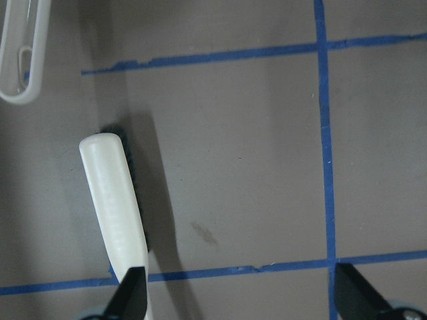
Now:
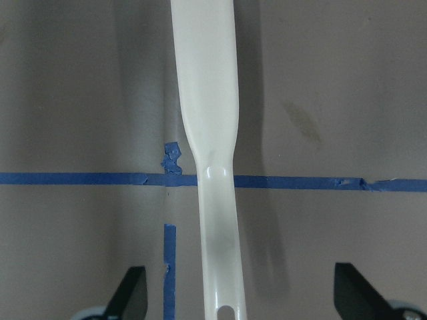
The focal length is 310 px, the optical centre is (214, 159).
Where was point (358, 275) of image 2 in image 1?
on the gripper
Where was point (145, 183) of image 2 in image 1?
[99, 284]
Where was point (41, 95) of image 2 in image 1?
[15, 233]
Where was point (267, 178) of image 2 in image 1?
[185, 273]
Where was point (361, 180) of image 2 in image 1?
[250, 266]
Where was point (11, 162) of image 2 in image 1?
[2, 280]
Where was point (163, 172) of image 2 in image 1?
[110, 276]
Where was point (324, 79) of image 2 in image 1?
[215, 202]
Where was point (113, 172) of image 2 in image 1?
[75, 280]
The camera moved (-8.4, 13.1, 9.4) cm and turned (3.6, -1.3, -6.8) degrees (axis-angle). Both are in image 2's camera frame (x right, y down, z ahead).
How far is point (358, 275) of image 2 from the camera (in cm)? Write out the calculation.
Match in image 1: it moves with the camera, so can't triangulate
Depth ≈ 13.1 cm
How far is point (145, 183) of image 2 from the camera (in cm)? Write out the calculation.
Match in image 1: (99, 284)
Lens distortion: small
Without the rotation = (99, 284) rotated by (-3.6, 1.3, 6.8) degrees = (89, 291)
Parallax in y = 291 - 183 = 108 px
Pixels from centre = 291 - 159 = 132 px
Depth = (focal length × move down - pixels from centre × move ahead) / parallax = (310 × 13.1 - 132 × 9.4) / 108 = (4061 - 1240.8) / 108 = 2820.2 / 108 = 26.1 cm
